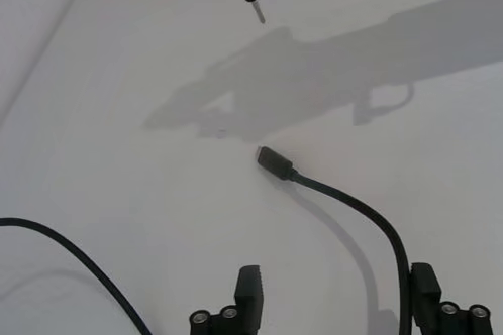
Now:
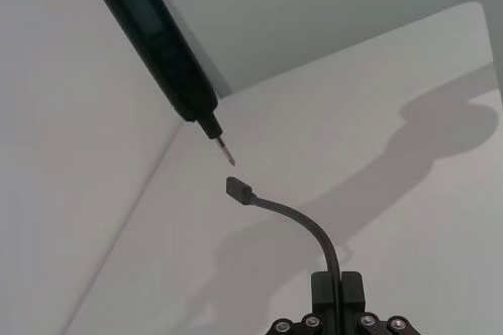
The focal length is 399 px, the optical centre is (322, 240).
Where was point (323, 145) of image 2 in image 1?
out of view
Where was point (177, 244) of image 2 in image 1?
[133, 68]
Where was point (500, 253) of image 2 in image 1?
out of view
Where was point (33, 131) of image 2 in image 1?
out of view
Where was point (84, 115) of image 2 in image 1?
out of view
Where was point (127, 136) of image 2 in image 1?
out of view
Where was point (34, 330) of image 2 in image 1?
out of view
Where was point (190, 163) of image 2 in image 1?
out of view
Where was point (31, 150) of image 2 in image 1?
out of view
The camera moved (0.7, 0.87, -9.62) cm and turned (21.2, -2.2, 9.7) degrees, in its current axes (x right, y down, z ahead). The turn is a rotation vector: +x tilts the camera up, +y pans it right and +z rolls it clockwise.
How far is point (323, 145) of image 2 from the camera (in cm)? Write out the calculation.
Match in image 1: out of view, so can't triangulate
Depth by eye ≈ 51.8 cm
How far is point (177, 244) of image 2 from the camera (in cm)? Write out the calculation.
Match in image 1: (133, 68)
Lens distortion: small
With the camera's turn undone = (133, 68) rotated by (-21.2, 2.2, -9.7) degrees = (151, 255)
Shift in x = 151 - 177 = -26 px
Pixels from centre = 151 - 322 = -171 px
Depth = (focal length × move right - pixels from centre × move ahead) / shift = (399 × 0.7 - (-171) × (-9.62)) / (-26) = (279.3 - 1645.02) / (-26) = -1365.72 / (-26) = 52.5 cm
